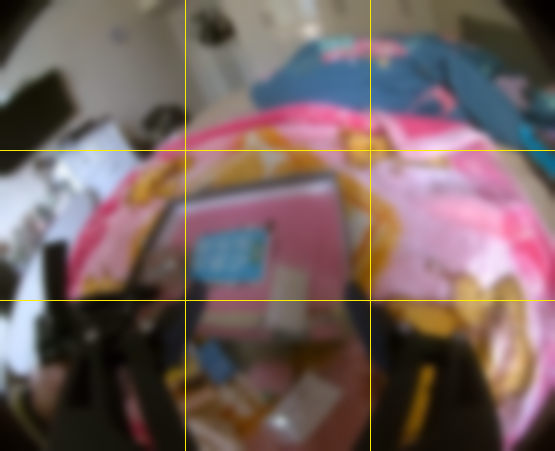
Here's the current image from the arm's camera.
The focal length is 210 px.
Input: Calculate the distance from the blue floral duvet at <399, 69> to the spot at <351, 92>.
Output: about 140 mm
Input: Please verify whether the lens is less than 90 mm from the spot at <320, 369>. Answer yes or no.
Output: no
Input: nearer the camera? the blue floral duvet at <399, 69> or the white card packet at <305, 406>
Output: the white card packet
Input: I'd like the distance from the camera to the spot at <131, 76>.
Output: about 1430 mm
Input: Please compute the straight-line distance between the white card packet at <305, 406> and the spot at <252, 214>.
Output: about 270 mm
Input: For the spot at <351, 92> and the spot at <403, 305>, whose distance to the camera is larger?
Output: the spot at <351, 92>
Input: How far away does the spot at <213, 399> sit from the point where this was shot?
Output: about 154 mm
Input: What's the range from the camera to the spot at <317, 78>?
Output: about 411 mm
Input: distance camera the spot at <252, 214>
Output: about 331 mm
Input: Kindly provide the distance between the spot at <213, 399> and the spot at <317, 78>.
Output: about 609 mm
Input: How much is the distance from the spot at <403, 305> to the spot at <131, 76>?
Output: about 2686 mm
